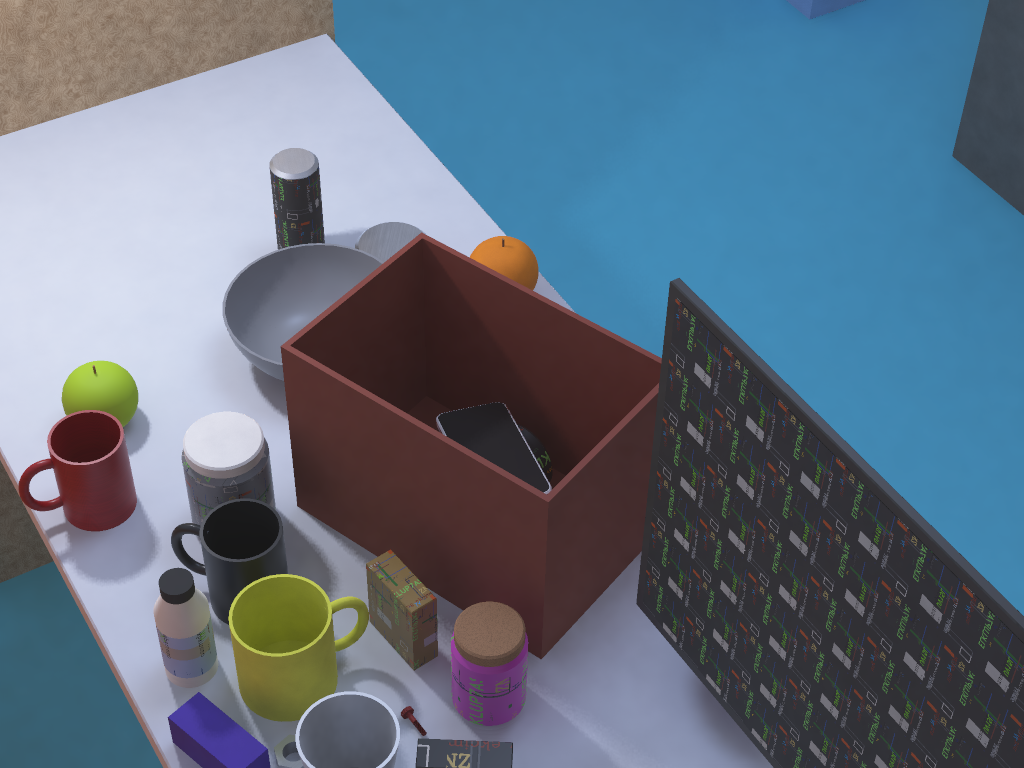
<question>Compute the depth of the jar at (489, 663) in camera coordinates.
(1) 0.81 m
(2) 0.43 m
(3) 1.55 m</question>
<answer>(3) 1.55 m</answer>
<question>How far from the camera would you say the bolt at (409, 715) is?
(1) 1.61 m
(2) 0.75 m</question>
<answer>(1) 1.61 m</answer>
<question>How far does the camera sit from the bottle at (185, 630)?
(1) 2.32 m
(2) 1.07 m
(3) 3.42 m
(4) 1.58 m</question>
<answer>(4) 1.58 m</answer>
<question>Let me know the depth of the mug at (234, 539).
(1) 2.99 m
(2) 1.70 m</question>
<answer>(2) 1.70 m</answer>
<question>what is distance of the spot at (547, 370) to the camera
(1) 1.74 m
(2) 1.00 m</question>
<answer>(1) 1.74 m</answer>
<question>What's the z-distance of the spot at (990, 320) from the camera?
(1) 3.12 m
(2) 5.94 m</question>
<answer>(1) 3.12 m</answer>
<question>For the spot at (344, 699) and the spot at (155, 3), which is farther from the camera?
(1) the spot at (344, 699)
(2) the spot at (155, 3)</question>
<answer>(2) the spot at (155, 3)</answer>
